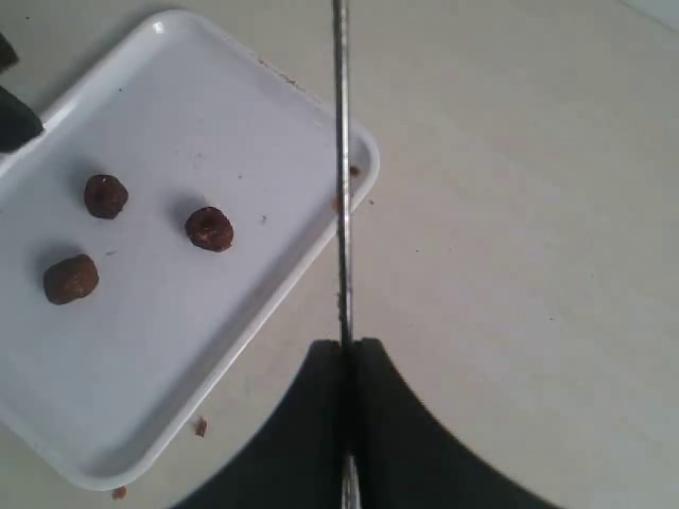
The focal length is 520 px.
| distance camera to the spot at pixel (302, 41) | 36.9 cm |
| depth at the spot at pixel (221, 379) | 29.8 cm |
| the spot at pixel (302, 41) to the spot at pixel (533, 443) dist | 29.5 cm |
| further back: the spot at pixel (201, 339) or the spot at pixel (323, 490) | the spot at pixel (201, 339) |
